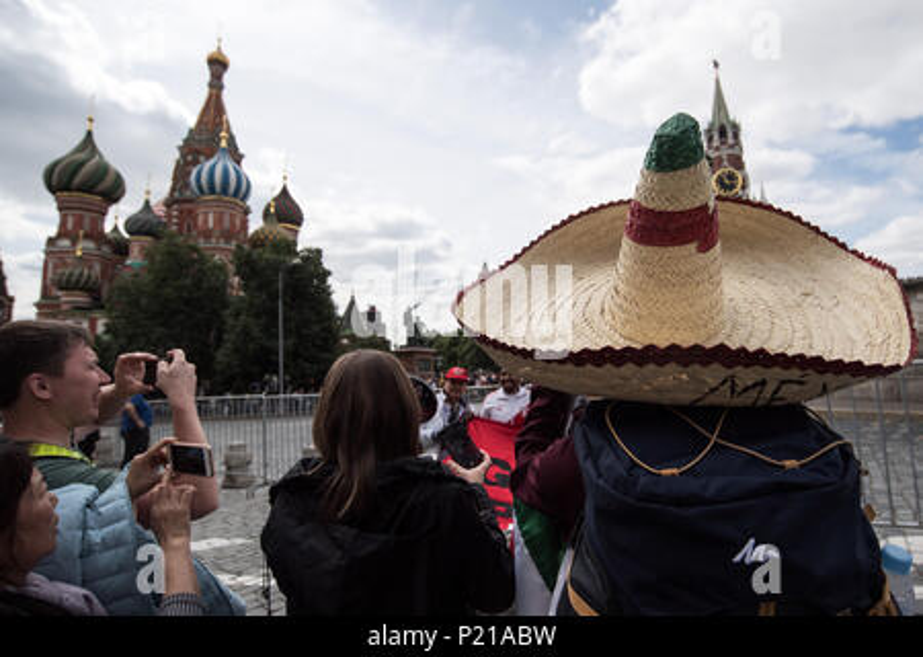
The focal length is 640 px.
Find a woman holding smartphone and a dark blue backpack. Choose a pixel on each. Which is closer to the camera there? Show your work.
Woman holding smartphone: pixel (382, 510), depth: about 138.2 cm
Dark blue backpack: pixel (718, 516), depth: about 120.9 cm
Depths: 120.9 < 138.2
Answer: dark blue backpack
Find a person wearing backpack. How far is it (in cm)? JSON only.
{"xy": [704, 393], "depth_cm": 130.1}
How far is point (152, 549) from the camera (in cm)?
136.6
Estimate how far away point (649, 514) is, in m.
1.232
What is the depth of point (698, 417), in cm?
135.0
